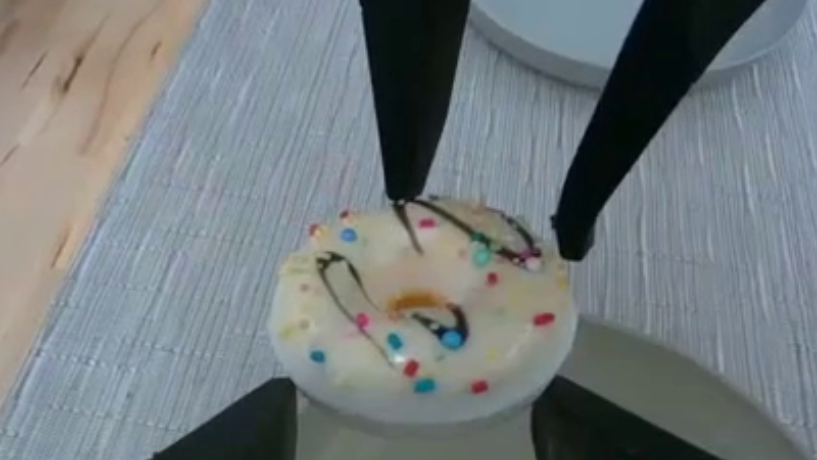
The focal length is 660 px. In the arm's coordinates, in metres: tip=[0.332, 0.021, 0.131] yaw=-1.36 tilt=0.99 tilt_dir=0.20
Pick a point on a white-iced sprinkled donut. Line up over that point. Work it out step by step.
White-iced sprinkled donut: at (425, 315)
Going straight down, the gripper lands at: (421, 410)
Error right in the image ≈ -0.001 m
Error up in the image ≈ 0.005 m
Image right, in the arm's axes = (cos(yaw), sin(yaw)) = (cos(-1.36), sin(-1.36)) = (0.209, -0.978)
Image up, in the arm's axes = (-sin(yaw), cos(yaw)) = (0.978, 0.209)
Move = error right · image right + error up · image up = -0.001 · (0.209, -0.978) + 0.005 · (0.978, 0.209) = (0.005, 0.002) m
New position = tip + move = (0.332, 0.021) + (0.005, 0.002) = (0.337, 0.023) m
Distance to move = √(0.005² + 0.002²) = 0.005 m
Lined up to begin with (within 0.02 m)? 0.005 < 0.02, so yes
